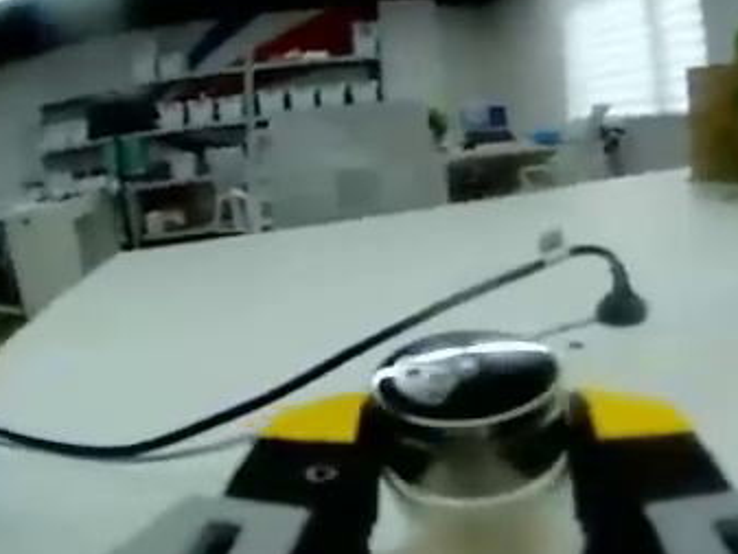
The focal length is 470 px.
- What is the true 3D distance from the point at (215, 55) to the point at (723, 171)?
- It's about 495 centimeters.
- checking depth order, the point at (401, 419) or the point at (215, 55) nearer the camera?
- The point at (401, 419) is closest.
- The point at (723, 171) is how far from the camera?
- I'd say 69 centimeters.
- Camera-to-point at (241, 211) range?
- 244 centimeters.
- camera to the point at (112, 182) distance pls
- 356 centimeters from the camera.
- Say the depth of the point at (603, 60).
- The depth is 309 centimeters.
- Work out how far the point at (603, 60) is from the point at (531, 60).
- 121 centimeters or so.
